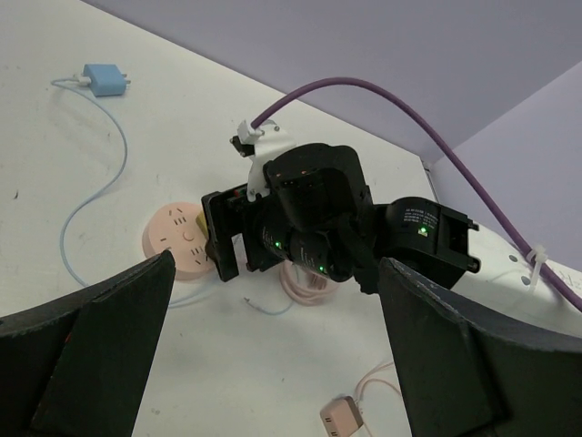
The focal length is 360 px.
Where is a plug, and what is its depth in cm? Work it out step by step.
Location: (107, 81)
Edge pixels: (106, 65), (106, 96)
Apparent span = 96 - 65 = 31 px
Real span ≈ 4.5 cm
Distance from the camera = focal length × real span / apparent span = 360 × 4.5 / 31 = 52.3 cm
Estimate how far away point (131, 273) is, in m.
0.12
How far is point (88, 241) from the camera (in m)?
0.41
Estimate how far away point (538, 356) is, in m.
0.05
